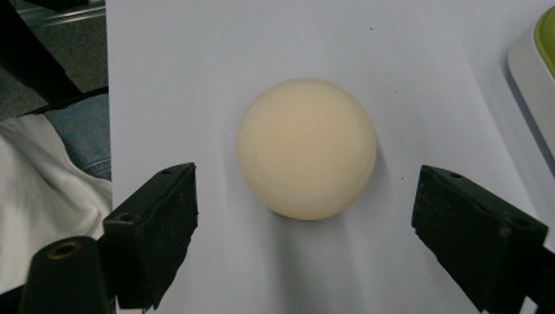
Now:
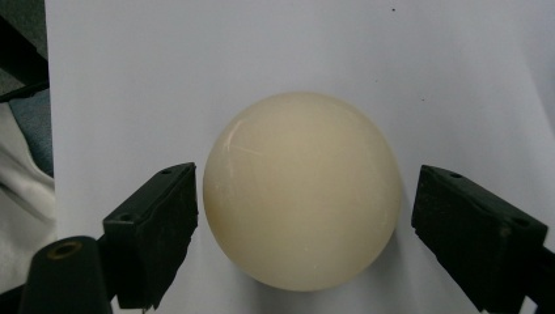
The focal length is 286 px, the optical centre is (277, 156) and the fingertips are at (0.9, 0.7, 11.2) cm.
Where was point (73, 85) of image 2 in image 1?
[127, 85]
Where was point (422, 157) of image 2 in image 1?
[402, 146]
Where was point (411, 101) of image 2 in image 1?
[388, 95]
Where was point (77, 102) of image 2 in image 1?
[129, 97]
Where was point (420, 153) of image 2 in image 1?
[401, 141]
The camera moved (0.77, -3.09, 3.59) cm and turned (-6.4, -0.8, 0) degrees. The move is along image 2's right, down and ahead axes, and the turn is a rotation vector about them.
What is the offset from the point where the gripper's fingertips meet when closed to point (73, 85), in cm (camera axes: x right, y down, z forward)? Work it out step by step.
Match in image 1: (127, 85)
Lens distortion: small
With the camera's turn undone = (127, 85) rotated by (6.4, 0.8, 0) degrees = (127, 51)
Parallax in x = 127 − 73 = 54 px
Pixels from centre = 127 − 277 = -150 px
Depth = (focal length × move right − pixels from centre × move ahead) / parallax = (286 × 0.77 − (-150) × 3.59) / 54 = (220.22 − (-538.5)) / 54 = 758.72 / 54 = 14.1 cm
Right of the camera = (x − centre x) × depth / focal length = (73 − 277) × 14.1 / 286 = -10.1 cm
Down from the camera = (y − centre y) × depth / focal length = (85 − 156) × 14.1 / 286 = -3.5 cm
Offset = (right, down, depth) − fingertips = (-10.1, -3.5, 14.1) − (0.9, 0.7, 11.2) = (-11.0, -4.2, 2.9) cm
Between the fingers? no
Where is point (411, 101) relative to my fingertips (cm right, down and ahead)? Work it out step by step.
Match in image 1: (388, 95)
Lens distortion: small
With the camera's turn undone = (388, 95) rotated by (6.4, 0.8, 0) degrees = (396, 60)
Parallax in y = 60 − 101 = -41 px
Pixels from centre = 60 − 156 = -96 px
Depth = (focal length × move down − pixels from centre × move ahead) / parallax = (286 × (-3.09) − (-96) × 3.59) / (-41) = (-883.74 − (-344.64)) / (-41) = -539.1 / (-41) = 13.1 cm
Right of the camera = (x − centre x) × depth / focal length = (411 − 277) × 13.1 / 286 = 6.1 cm
Down from the camera = (y − centre y) × depth / focal length = (101 − 156) × 13.1 / 286 = -2.5 cm
Offset = (right, down, depth) − fingertips = (6.1, -2.5, 13.1) − (0.9, 0.7, 11.2) = (5.2, -3.2, 1.9) cm
Between the fingers? no
